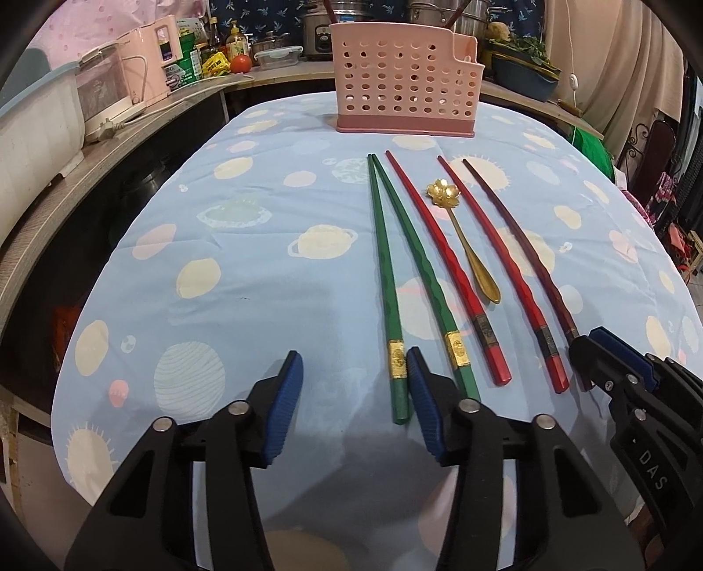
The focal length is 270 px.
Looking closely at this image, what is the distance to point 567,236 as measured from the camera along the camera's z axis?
0.178 meters

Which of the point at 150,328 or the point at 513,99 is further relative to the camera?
the point at 513,99

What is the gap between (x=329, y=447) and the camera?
10.1 cm

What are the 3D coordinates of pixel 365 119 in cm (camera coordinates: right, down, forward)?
(1.6, -20.3, 28.7)

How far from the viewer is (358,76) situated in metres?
0.241

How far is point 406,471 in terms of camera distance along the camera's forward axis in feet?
0.306

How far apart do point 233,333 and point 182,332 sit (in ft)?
0.120

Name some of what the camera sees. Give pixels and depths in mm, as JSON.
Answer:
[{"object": "red chopstick", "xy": [440, 246], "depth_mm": 168}, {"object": "pink basket", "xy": [404, 88], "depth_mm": 249}, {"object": "maroon chopstick", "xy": [523, 246], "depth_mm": 170}, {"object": "gold spoon", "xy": [466, 246], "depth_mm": 170}, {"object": "table", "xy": [220, 272], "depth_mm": 162}]

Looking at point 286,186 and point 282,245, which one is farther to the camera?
point 286,186

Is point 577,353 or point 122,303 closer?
point 577,353

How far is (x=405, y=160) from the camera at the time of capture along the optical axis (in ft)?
0.799

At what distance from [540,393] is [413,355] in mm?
76

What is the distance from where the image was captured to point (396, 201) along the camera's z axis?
0.198 metres

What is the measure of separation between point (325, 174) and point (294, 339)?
161 millimetres

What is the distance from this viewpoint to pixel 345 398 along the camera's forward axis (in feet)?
0.378

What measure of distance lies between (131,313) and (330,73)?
0.620 m

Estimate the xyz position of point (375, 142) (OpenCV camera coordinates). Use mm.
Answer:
(26, -159, 272)

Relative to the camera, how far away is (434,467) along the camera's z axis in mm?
93
